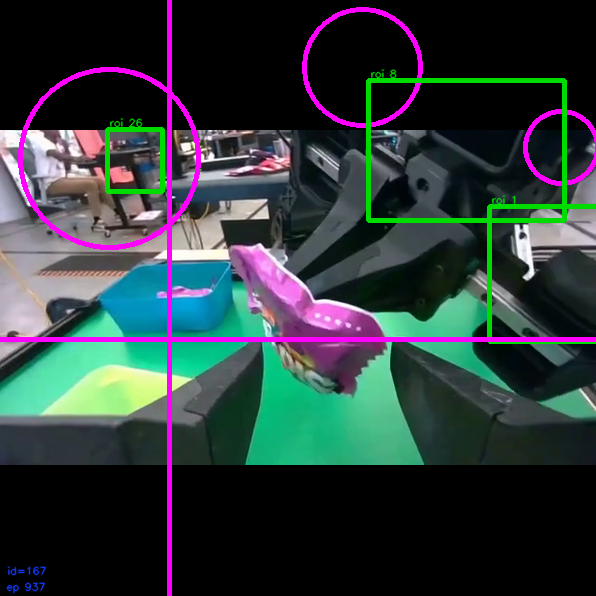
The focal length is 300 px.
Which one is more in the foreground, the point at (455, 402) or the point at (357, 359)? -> point at (455, 402)
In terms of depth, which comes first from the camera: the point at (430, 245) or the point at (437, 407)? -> point at (437, 407)
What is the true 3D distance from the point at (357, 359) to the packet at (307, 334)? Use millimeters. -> 17
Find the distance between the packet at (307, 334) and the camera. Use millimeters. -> 93
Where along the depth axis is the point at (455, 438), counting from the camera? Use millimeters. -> 70
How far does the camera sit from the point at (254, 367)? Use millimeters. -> 90
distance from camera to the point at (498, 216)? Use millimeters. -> 128
